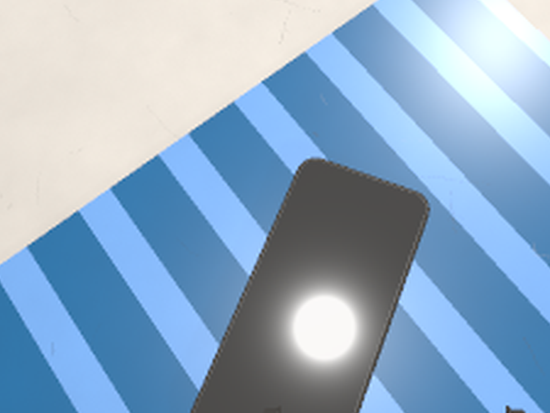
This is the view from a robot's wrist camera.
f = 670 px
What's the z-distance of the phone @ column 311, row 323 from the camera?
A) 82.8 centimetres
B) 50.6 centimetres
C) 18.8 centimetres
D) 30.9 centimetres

D)

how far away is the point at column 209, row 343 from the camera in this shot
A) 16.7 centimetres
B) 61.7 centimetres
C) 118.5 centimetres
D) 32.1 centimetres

D)

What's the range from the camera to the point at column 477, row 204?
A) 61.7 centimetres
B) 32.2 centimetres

B)

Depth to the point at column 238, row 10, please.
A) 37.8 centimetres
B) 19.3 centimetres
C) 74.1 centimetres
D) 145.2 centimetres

A)

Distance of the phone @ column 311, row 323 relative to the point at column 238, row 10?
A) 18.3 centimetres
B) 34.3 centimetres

A)

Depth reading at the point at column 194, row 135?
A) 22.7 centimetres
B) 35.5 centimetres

B)

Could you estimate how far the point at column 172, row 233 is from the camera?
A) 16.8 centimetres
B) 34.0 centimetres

B)

